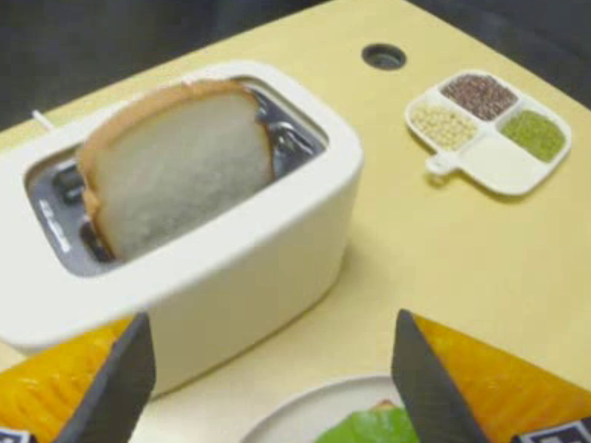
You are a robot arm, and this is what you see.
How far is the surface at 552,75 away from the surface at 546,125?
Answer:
around 249 millimetres
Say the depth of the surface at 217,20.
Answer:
around 800 millimetres
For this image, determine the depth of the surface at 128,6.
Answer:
around 687 millimetres
